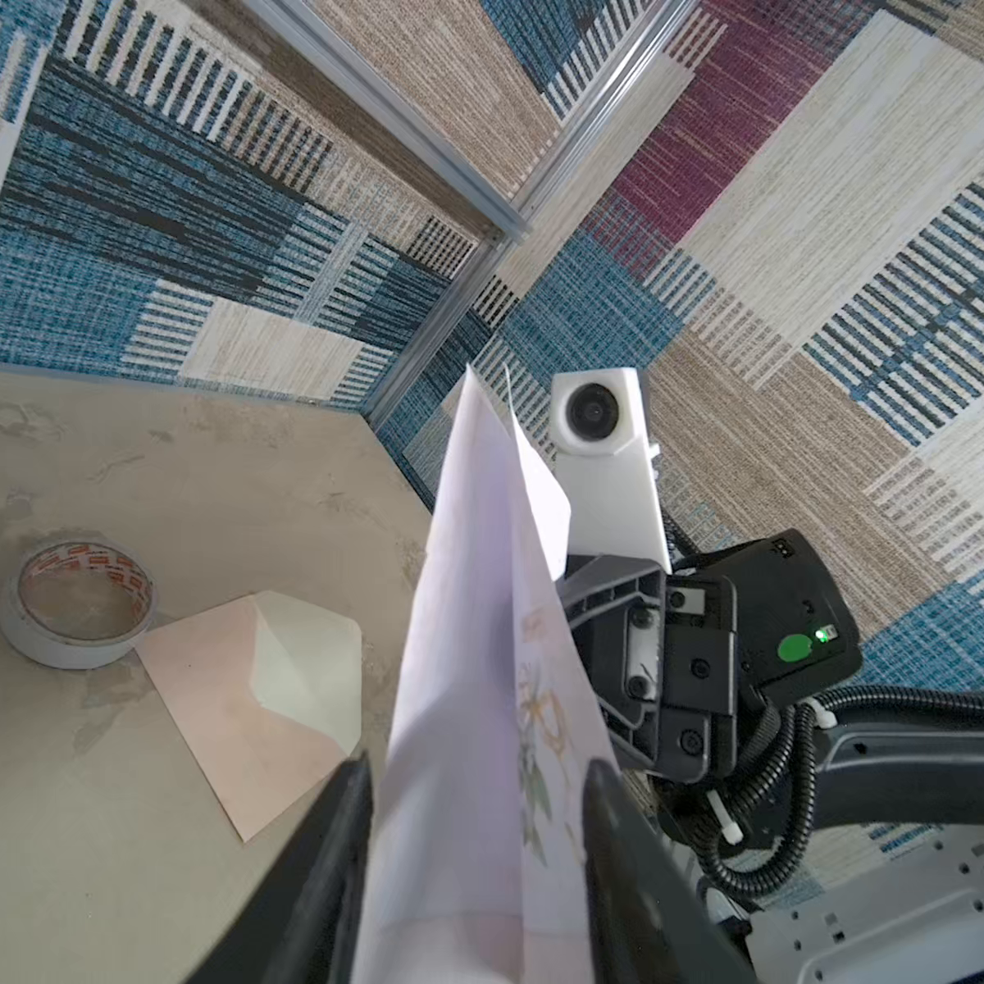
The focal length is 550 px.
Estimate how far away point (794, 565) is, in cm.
25.1
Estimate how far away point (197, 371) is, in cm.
69.0
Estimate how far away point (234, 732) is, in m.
0.42
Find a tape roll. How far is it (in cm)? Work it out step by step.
Position in the image: (75, 606)
Endpoints: (73, 668), (80, 539)
Size in the image = √((80 - 73)² + (668 - 539)²) = 129 px
Real size ≈ 9.3 cm
Depth = focal length × real size / size in the image = 550 × 9.3 / 129 = 39.7 cm
